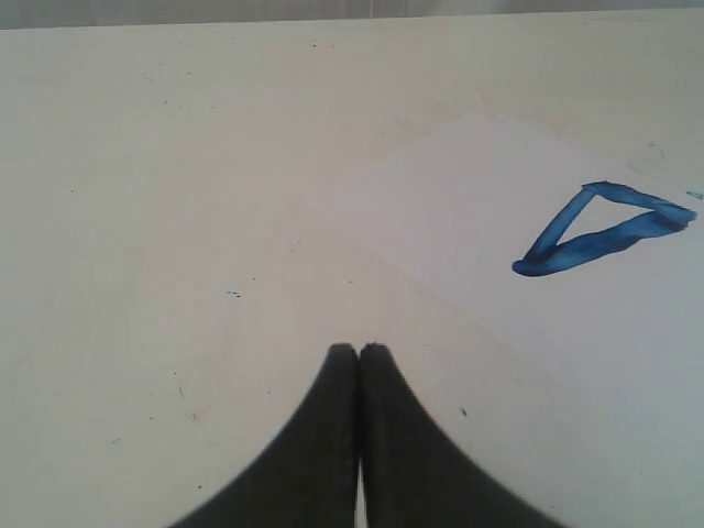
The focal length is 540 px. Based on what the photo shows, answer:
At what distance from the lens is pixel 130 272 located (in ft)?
1.116

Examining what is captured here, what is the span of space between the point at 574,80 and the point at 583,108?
0.195 ft

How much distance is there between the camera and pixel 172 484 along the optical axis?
0.236m

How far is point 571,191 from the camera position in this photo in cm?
40.9

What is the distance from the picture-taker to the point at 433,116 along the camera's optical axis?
49.7 centimetres

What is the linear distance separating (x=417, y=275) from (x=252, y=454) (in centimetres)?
14.7

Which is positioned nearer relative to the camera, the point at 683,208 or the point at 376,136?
the point at 683,208

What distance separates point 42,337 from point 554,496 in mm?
270

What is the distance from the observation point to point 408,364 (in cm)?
28.6

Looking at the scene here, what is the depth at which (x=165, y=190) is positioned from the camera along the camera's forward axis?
407 millimetres

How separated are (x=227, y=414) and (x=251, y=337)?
4.8 cm

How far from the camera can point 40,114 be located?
49.1 centimetres

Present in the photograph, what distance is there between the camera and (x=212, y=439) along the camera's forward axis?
25.3 cm

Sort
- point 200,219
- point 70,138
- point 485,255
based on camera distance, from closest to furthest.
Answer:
point 485,255 → point 200,219 → point 70,138

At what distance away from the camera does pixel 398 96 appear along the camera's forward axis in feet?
1.726

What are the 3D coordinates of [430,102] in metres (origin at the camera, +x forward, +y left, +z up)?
(0.517, -0.076, 0.130)

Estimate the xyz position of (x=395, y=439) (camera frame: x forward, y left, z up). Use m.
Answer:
(0.079, -0.007, -0.029)

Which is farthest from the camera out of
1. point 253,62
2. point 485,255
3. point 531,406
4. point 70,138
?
point 253,62

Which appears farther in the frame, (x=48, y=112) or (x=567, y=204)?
(x=48, y=112)

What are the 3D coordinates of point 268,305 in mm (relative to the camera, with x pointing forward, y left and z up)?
(319, 48, -39)

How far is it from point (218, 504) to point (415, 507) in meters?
0.023

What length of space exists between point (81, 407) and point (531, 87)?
0.477m

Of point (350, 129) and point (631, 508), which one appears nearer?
point (631, 508)
